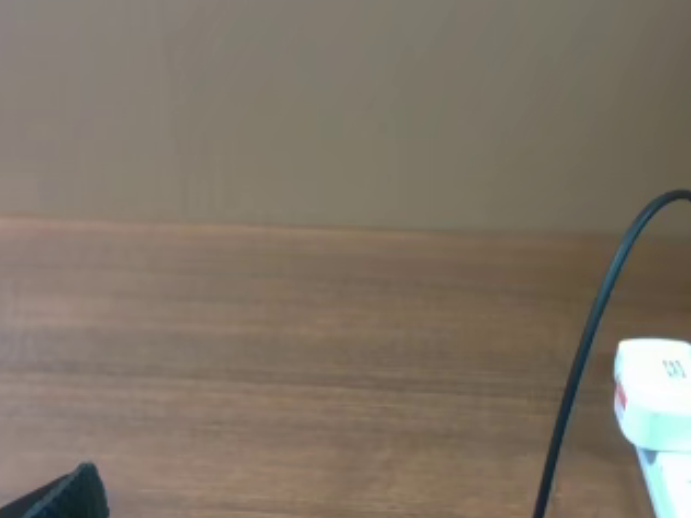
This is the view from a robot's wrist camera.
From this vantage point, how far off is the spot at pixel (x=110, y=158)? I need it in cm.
It's roughly 65.5 centimeters from the lens.
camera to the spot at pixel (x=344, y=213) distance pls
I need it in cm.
64.7 centimeters or so.
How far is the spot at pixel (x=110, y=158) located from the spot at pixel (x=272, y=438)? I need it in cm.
Best guess: 35.8 centimeters.
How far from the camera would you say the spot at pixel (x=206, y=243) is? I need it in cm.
It's 62.8 centimeters away.
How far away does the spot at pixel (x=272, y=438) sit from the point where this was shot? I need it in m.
0.395 meters, roughly.
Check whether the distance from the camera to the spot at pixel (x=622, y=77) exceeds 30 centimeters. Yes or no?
Yes
